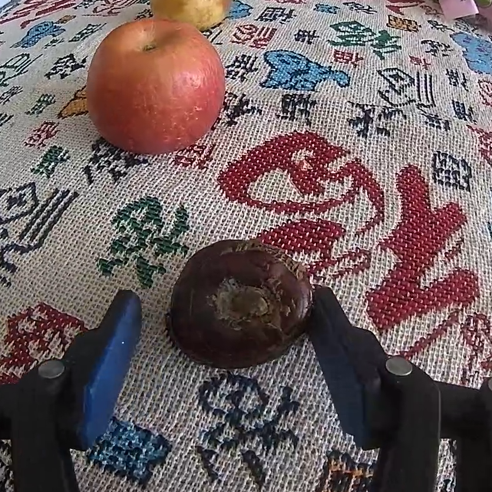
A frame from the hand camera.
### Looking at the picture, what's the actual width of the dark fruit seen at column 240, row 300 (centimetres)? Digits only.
4.2

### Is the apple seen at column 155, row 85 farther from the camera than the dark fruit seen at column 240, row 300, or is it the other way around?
apple

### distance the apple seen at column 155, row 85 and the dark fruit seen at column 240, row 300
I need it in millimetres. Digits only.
91

